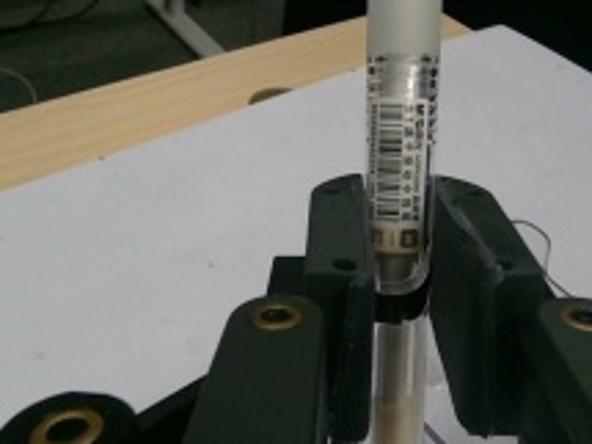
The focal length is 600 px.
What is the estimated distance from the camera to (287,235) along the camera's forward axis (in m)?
0.334

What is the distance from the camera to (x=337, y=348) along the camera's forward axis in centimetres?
8.3

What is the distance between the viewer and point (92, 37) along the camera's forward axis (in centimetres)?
173.8

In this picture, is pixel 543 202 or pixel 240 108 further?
pixel 240 108

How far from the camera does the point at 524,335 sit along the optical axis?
7.7 cm

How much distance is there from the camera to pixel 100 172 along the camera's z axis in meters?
0.356

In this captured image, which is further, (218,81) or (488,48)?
(488,48)

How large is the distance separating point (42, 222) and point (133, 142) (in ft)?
0.337

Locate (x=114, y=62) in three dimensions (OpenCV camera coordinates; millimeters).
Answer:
(-482, -429, 1658)

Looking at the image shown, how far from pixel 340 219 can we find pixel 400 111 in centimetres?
2.0

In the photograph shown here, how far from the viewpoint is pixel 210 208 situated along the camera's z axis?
344 mm

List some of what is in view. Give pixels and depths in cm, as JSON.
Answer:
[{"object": "pen", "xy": [397, 169], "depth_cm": 9.8}]

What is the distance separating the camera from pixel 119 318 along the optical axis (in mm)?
287

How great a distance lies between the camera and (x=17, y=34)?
1.715m

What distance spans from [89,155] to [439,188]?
0.330m

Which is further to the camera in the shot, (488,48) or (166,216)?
(488,48)

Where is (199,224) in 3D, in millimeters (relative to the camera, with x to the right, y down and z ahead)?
(-52, 2, 334)

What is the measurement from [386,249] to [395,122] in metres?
0.021
